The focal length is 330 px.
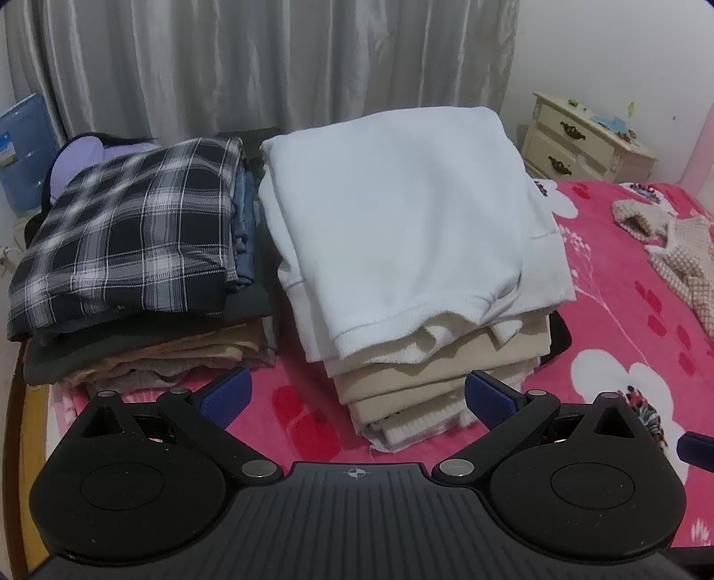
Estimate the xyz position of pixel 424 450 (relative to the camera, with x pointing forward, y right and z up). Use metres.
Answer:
(0.264, 0.055, -0.140)

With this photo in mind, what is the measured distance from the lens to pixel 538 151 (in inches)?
51.68

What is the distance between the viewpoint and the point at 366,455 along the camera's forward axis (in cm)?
25.4

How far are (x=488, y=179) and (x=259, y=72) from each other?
3.614 ft

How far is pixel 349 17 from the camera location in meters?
0.866

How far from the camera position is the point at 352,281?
20.1 centimetres

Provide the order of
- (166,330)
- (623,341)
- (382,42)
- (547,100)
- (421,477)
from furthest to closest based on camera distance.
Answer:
(547,100) > (382,42) > (623,341) > (166,330) > (421,477)

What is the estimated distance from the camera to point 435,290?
0.651 feet

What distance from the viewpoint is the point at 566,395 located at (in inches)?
11.82

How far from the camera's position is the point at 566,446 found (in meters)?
0.061

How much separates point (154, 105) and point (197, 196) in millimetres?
1034

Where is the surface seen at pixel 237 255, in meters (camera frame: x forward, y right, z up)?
(0.232, -0.091, 0.025)

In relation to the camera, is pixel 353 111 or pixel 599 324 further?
pixel 353 111

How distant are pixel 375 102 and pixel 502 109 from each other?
67.9cm

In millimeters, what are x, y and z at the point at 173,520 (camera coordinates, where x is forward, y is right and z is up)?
(41, -33, -41)

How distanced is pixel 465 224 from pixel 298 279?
0.120m

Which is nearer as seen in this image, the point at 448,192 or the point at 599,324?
the point at 448,192

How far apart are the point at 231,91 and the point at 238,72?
7.9 cm

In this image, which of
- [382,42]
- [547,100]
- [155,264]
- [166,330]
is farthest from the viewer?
[547,100]

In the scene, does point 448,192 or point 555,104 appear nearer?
point 448,192

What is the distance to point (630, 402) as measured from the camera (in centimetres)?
29.2

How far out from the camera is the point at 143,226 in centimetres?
17.6

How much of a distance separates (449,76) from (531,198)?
1169 mm
